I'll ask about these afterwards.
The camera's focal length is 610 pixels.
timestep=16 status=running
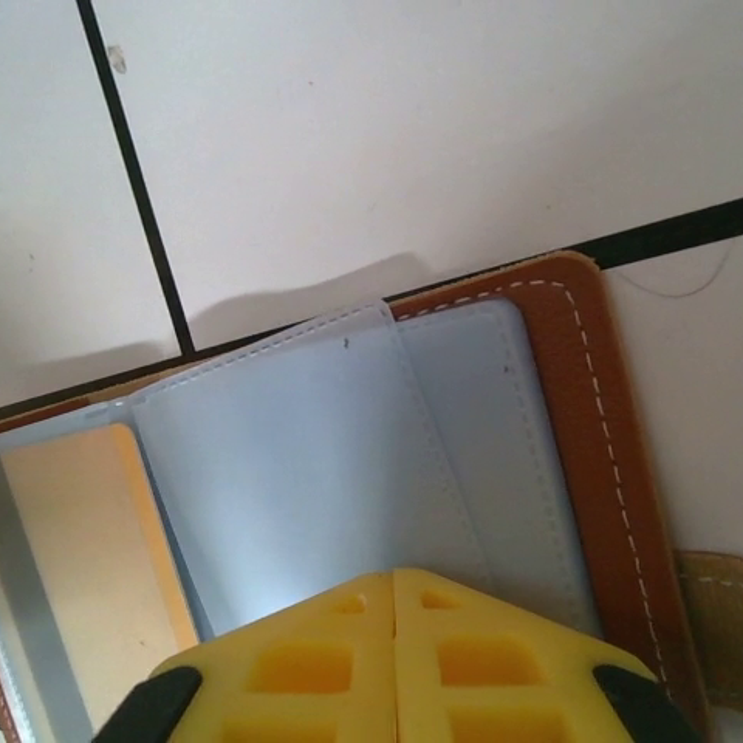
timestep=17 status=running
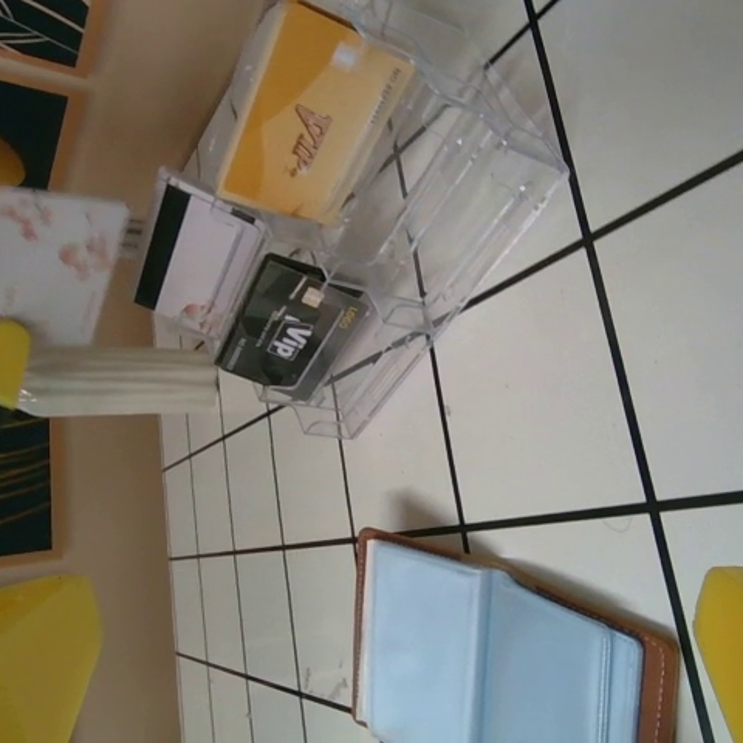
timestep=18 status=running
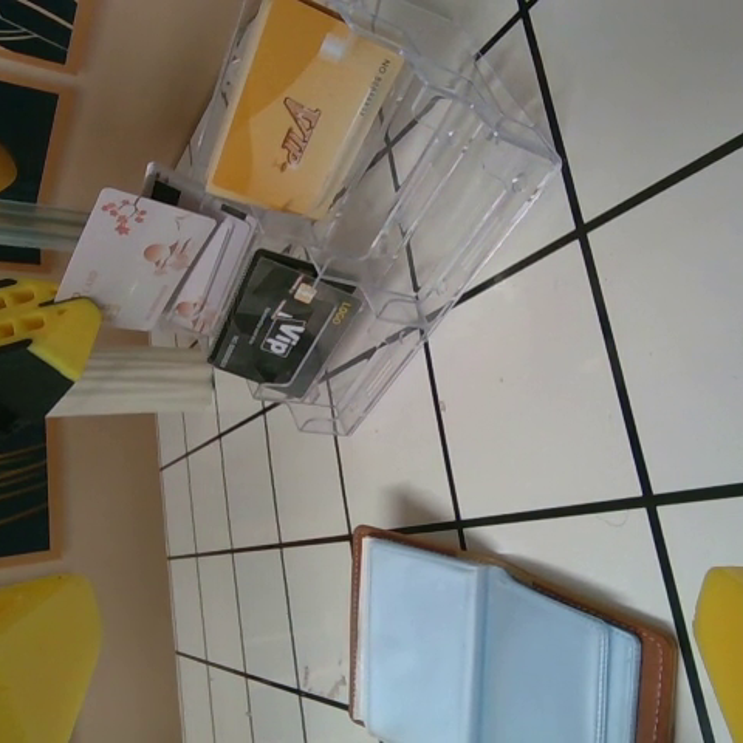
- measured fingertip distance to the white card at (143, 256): 25.8cm
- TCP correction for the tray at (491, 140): right 4.3cm / up 4.8cm
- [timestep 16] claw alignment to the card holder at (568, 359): right 2.1cm / up 4.0cm
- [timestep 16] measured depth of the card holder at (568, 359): 7.7cm
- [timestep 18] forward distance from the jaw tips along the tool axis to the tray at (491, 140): 20.3cm
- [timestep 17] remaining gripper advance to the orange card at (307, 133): 20.8cm
